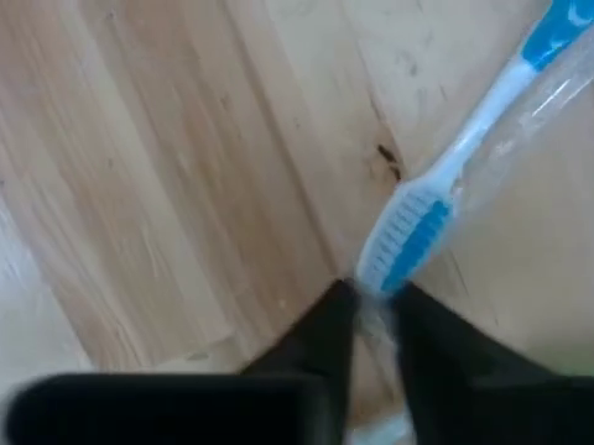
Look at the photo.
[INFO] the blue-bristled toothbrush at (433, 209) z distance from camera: 9.4 cm
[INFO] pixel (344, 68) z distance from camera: 9.5 cm
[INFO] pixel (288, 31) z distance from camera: 9.6 cm
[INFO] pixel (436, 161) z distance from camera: 9.6 cm
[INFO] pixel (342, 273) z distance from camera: 10.4 cm
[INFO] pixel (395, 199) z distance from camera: 9.9 cm
